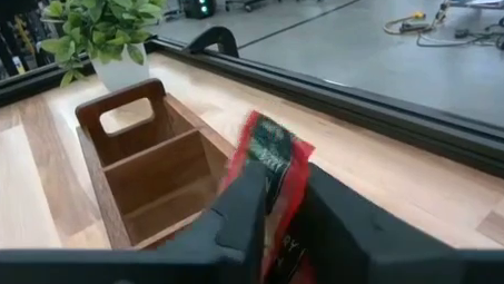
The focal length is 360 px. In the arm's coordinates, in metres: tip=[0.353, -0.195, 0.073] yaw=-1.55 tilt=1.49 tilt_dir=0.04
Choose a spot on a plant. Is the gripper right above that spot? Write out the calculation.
Plant: pixel (108, 3)
Where the gripper would land: (281, 173)
Error right in the picture ≈ -0.170 m
Error up in the picture ≈ 0.335 m
Picture right, in the arm's axes = (cos(yaw), sin(yaw)) = (cos(-1.55), sin(-1.55)) = (0.021, -1.000)
Picture up, in the arm's axes = (-sin(yaw), cos(yaw)) = (1.000, 0.021)
Move = error right × picture right + error up × picture up = -0.170 × (0.021, -1.000) + 0.335 × (1.000, 0.021) = (0.331, 0.177) m
Goal = tip + move = (0.353, -0.195) + (0.331, 0.177) = (0.684, -0.018) m
Length of the move = √(0.331² + 0.177²) = 0.375 m
Lined up (within 0.02 m)? 0.375 ≥ 0.02, so no
